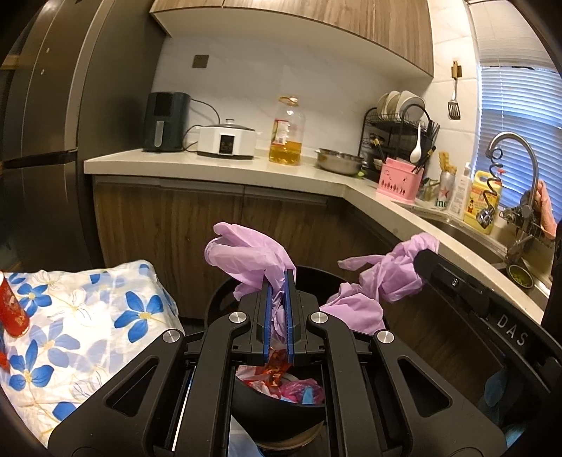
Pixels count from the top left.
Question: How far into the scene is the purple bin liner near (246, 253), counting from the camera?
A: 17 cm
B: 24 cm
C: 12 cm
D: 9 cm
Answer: C

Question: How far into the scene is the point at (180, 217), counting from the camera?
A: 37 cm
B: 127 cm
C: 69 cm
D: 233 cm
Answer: C

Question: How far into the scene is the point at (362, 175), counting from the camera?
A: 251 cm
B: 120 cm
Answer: B

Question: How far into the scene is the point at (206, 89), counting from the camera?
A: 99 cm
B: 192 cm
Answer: A

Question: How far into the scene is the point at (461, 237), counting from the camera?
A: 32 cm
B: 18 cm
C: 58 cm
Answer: C

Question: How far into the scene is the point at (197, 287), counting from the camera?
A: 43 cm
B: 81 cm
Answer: B

